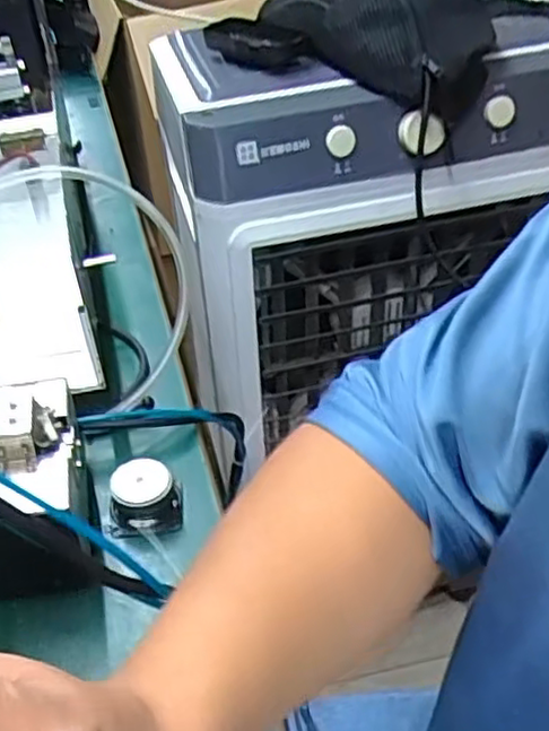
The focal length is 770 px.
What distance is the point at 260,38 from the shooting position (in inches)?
30.35

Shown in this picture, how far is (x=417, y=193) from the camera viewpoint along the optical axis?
2.396 feet

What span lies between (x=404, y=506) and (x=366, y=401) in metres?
0.054

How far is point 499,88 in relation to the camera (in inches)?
28.69

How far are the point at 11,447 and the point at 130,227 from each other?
36.7cm

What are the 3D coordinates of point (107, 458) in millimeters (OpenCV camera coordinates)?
(-128, 71, 584)

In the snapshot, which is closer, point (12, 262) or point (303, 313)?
point (12, 262)

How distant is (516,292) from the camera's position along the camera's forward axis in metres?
0.324

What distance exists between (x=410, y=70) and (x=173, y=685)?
0.603m

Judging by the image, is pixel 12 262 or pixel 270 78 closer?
pixel 12 262

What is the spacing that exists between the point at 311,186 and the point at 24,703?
0.620 meters

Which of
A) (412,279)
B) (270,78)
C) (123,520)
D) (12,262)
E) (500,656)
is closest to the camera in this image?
(500,656)

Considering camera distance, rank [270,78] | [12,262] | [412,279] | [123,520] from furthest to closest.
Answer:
[412,279], [270,78], [12,262], [123,520]

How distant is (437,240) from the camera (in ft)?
2.586

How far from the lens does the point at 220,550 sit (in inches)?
12.40

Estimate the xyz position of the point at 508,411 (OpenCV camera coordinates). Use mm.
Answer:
(93, 19, 318)

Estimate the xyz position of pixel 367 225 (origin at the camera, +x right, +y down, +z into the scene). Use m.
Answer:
(0.085, -0.128, 0.751)

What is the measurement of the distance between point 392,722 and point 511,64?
1.870ft

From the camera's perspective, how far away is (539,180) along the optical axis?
0.774 m

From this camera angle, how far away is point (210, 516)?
0.535 metres

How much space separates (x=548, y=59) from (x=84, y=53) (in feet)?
2.077

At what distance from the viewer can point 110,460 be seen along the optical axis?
22.97 inches

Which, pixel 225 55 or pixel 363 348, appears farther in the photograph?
pixel 363 348
